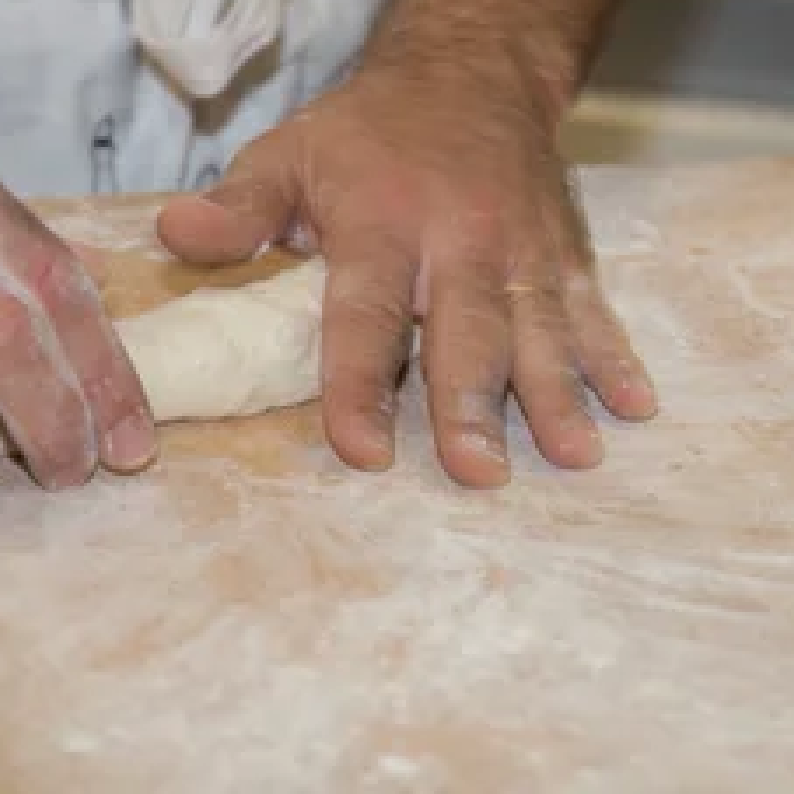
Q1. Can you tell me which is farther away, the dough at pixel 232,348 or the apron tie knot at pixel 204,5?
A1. apron tie knot

